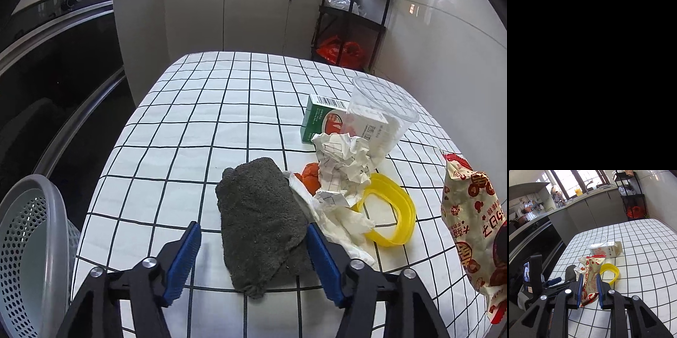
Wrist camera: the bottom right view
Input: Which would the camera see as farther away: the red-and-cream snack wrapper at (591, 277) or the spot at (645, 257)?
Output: The spot at (645, 257).
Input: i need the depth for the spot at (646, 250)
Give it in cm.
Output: Approximately 25.2 centimeters.
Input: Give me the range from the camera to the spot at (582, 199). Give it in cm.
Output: Approximately 99.6 centimeters.
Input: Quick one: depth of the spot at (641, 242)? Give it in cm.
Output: Approximately 29.3 centimeters.
